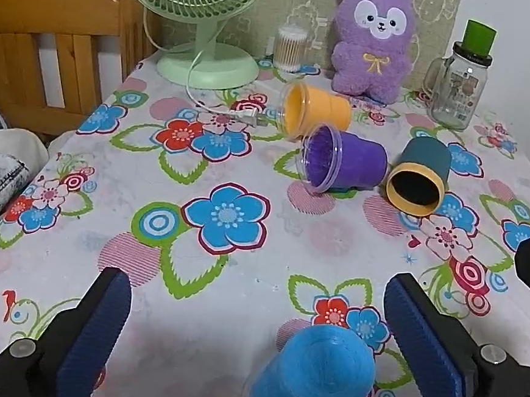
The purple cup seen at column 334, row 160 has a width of 6.3 cm.
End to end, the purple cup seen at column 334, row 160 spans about 10.6 cm.
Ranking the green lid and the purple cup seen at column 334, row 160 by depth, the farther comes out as the green lid.
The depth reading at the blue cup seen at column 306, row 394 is 16.2 cm.
